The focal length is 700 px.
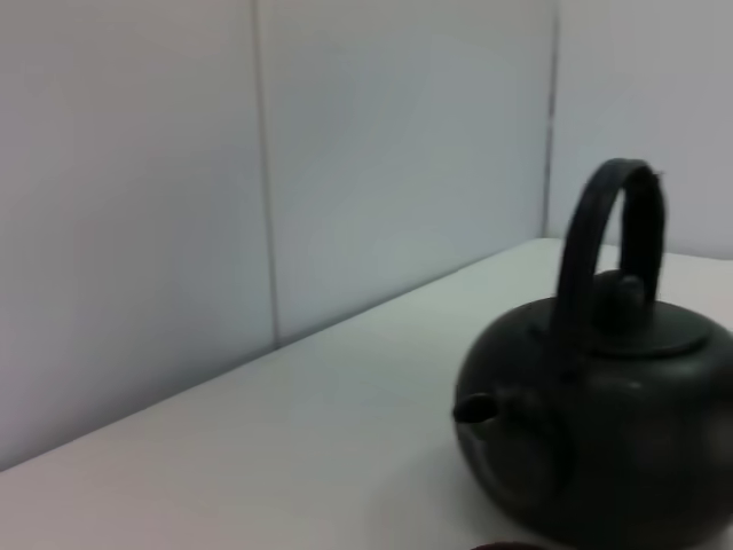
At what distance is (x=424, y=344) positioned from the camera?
1.697ft

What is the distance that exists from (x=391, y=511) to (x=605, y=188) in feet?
0.570

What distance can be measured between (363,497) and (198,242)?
20.4cm

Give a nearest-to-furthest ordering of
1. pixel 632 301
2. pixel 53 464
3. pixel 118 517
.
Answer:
1. pixel 632 301
2. pixel 118 517
3. pixel 53 464

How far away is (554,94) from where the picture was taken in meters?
0.763

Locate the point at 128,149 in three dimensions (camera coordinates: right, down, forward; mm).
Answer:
(-133, -74, 407)

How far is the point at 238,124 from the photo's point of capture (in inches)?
18.12

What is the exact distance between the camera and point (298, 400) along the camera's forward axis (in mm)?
438

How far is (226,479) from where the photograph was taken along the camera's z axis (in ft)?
1.176

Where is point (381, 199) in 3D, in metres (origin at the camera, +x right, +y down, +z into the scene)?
(0.019, -0.065, 0.584)

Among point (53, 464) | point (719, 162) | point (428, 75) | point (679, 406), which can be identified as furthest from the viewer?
point (719, 162)

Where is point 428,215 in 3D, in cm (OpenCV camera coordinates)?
(6.4, -5.7, 64.0)

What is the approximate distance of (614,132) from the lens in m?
0.735

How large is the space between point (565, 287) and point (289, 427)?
0.201 m

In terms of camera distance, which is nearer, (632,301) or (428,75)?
(632,301)

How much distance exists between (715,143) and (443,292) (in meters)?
0.305

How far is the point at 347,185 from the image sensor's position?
549mm

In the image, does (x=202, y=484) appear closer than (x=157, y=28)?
Yes

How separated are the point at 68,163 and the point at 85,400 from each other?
0.458ft

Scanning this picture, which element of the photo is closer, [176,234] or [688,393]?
[688,393]

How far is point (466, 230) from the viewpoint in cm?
69.2

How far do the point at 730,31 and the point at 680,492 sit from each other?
21.04 inches

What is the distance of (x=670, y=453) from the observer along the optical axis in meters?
0.261
